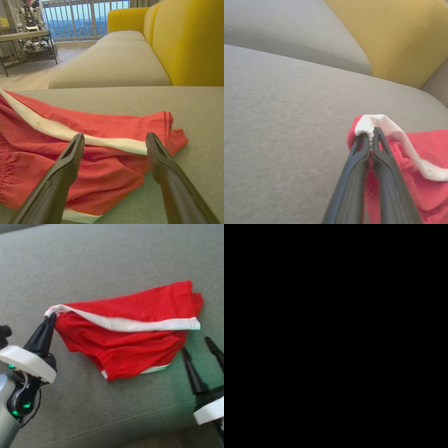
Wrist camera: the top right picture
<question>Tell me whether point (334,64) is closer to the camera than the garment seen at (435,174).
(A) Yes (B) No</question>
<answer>(B) No</answer>
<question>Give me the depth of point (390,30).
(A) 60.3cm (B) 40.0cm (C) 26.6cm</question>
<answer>(A) 60.3cm</answer>
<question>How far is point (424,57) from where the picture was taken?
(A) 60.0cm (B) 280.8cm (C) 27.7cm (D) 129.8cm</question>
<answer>(A) 60.0cm</answer>
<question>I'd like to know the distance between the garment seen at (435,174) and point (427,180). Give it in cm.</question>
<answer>1.2cm</answer>
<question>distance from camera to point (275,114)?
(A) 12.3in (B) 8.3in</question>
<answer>(B) 8.3in</answer>
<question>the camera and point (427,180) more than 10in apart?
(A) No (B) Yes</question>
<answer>(A) No</answer>
